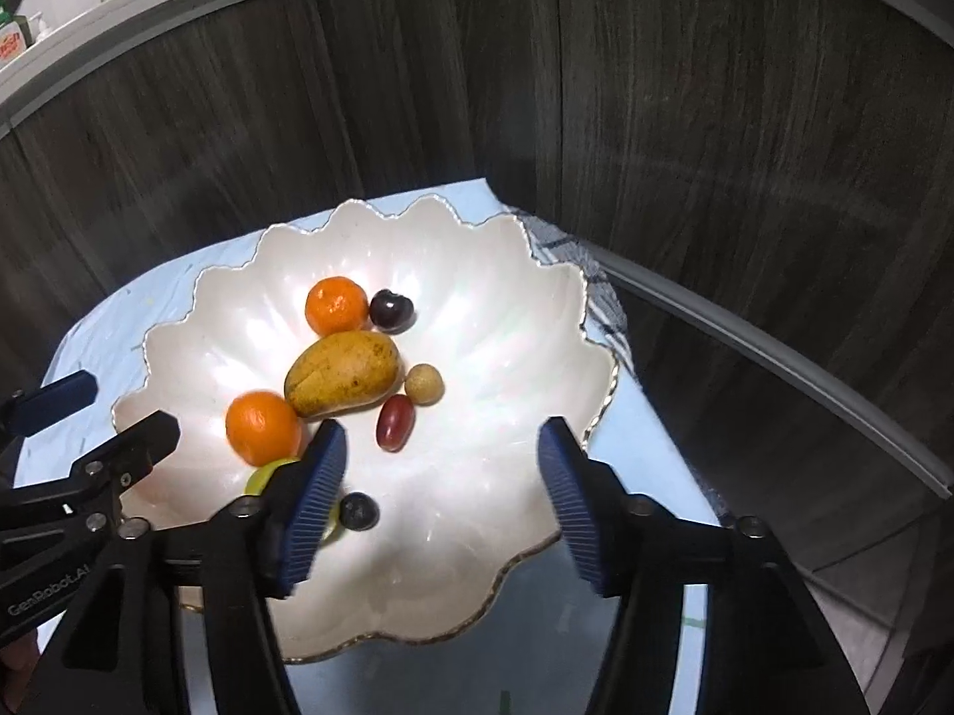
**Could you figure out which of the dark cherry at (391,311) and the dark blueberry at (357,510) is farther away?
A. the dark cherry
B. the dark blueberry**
A

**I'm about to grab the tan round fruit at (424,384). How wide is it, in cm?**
2.3 centimeters

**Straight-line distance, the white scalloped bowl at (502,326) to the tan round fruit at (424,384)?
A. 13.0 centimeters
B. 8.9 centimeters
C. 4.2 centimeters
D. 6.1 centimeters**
D

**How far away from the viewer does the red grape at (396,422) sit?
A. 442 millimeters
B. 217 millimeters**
B

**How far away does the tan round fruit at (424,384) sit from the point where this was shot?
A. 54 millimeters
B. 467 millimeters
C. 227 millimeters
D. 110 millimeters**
C

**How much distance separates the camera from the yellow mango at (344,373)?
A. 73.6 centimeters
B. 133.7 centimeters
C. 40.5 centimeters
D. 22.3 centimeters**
D

